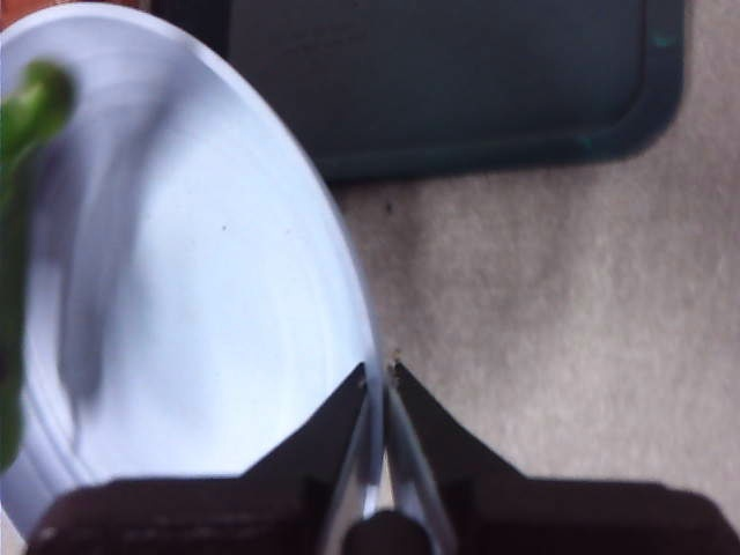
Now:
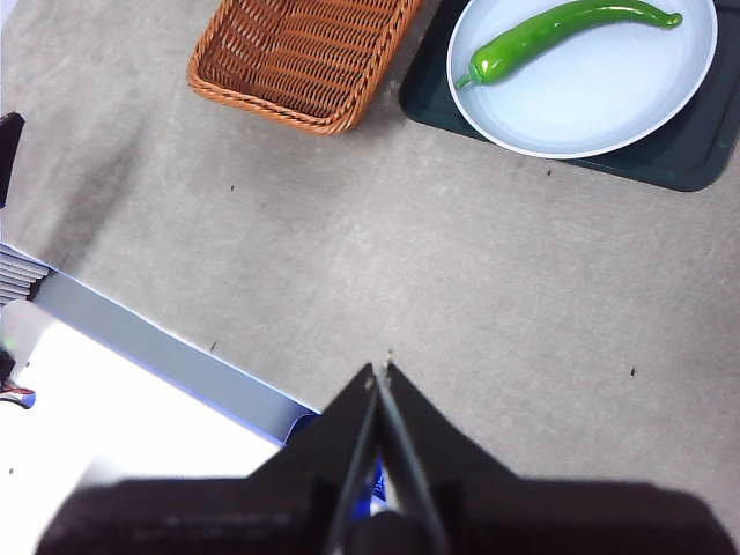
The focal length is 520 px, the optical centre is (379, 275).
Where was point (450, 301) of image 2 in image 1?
hidden
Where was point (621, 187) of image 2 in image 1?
[509, 194]
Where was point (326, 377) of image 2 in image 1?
out of view
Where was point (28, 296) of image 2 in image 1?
out of view
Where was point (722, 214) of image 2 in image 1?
[712, 180]
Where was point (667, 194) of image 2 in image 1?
[594, 178]
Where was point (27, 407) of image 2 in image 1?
out of view
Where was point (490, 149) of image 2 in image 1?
hidden
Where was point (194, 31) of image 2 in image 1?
out of view
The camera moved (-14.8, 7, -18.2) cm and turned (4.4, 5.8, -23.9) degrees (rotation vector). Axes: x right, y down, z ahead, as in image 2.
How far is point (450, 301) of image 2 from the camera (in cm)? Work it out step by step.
Same point in image 1: hidden, so can't triangulate
Estimated depth: about 41.9 cm
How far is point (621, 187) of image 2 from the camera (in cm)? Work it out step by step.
Same point in image 1: (509, 194)
Lens distortion: small
With the camera's turn undone = (509, 194) rotated by (-4.4, -5.8, 23.9) degrees = (468, 282)
Disparity in x = 468 - 621 = -153 px
Pixels from centre = 468 - 379 = 89 px
Depth = (focal length * move right - pixels from centre * move ahead) / disparity = (520 * (-14.8) - 89 * (-18.2)) / (-153) = (-7696 - (-1619.8)) / (-153) = -6076.2 / (-153) = 39.7 cm
